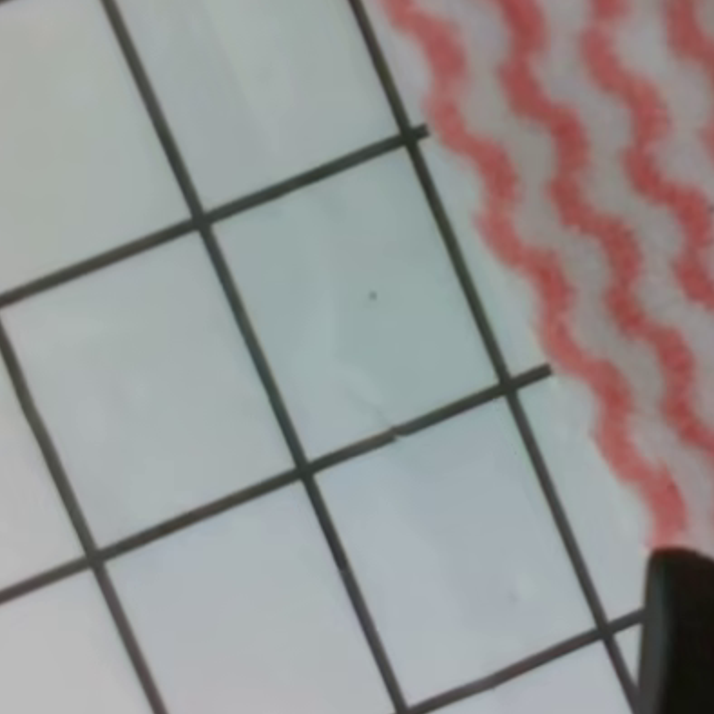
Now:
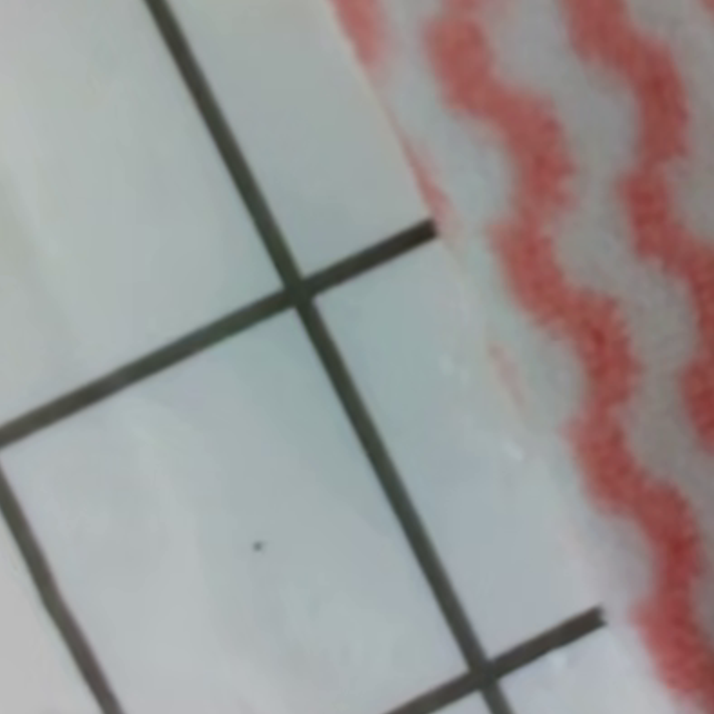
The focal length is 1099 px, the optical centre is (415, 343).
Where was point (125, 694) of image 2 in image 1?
[284, 384]
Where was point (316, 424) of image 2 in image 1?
[413, 221]
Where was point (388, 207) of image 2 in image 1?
[468, 86]
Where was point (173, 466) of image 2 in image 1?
[322, 241]
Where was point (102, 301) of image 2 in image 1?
[285, 133]
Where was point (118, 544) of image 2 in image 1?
[285, 288]
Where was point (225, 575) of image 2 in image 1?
[351, 313]
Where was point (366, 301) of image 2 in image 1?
[450, 145]
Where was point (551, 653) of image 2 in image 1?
[551, 376]
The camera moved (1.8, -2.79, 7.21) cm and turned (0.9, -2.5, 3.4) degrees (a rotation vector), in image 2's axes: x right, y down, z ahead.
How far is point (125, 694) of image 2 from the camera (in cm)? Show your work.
Same point in image 1: (284, 384)
Lens distortion: small
With the camera's turn undone = (284, 384) rotated by (-0.9, 2.5, -3.4) degrees = (335, 407)
Parallax in y = 407 - 694 = -287 px
Pixels from centre = 407 - 343 = 64 px
Depth = (focal length · move down - pixels from centre · move ahead) / parallax = (1099 · (-2.79) - 64 · 7.21) / (-287) = (-3066.21 - 461.44) / (-287) = -3527.65 / (-287) = 12.3 cm
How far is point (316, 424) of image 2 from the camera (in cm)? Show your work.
Same point in image 1: (413, 221)
Lens distortion: small
With the camera's turn undone = (413, 221) rotated by (-0.9, 2.5, -3.4) degrees = (454, 237)
Parallax in y = 237 - 424 = -187 px
Pixels from centre = 237 - 343 = -106 px
Depth = (focal length · move down - pixels from centre · move ahead) / parallax = (1099 · (-2.79) - (-106) · 7.21) / (-187) = (-3066.21 - (-764.26)) / (-187) = -2301.95 / (-187) = 12.3 cm
